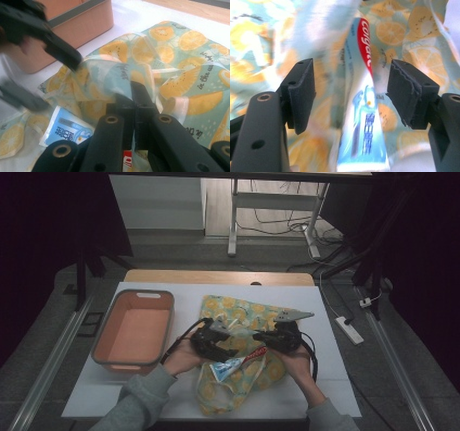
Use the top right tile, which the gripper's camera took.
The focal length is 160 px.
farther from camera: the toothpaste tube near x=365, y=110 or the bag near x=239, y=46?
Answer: The bag.
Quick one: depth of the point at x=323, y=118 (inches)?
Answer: About 7.3 in.
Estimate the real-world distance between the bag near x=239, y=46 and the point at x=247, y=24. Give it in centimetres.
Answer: About 3.5 cm.
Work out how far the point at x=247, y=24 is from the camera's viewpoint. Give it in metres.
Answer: About 0.227 m.
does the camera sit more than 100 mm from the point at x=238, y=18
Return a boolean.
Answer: True
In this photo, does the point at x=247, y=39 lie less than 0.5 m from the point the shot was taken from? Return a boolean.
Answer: True
